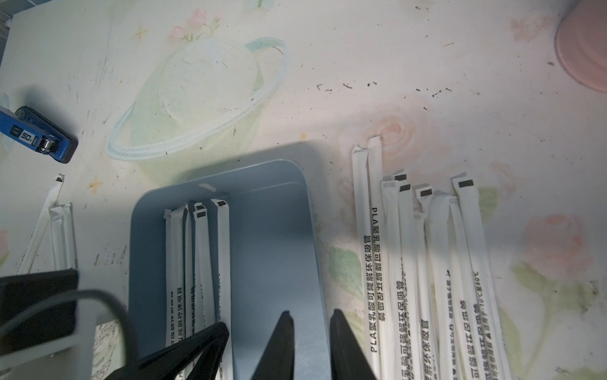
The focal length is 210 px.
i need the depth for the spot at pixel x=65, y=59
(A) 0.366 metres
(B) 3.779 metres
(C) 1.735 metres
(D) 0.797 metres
A
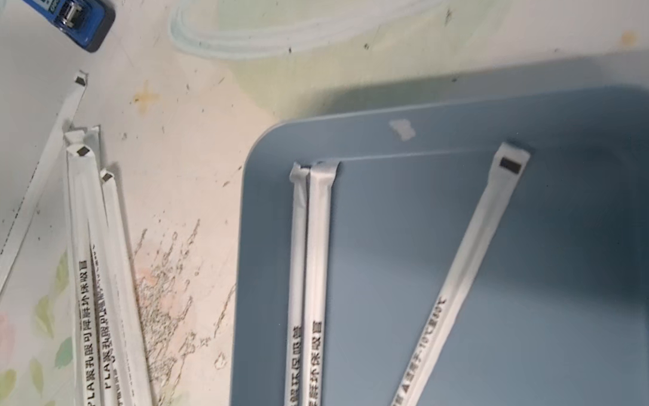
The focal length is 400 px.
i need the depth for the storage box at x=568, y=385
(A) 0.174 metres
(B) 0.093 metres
A
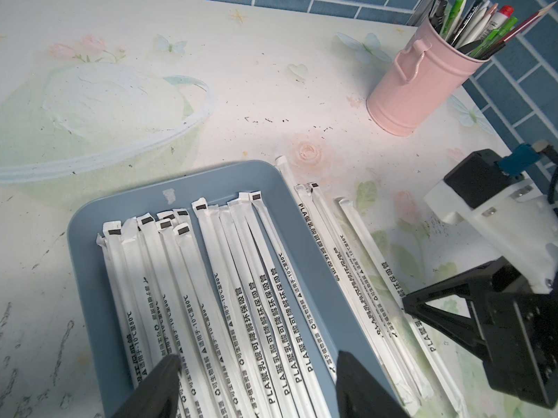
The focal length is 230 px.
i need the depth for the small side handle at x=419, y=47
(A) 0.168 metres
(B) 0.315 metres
B
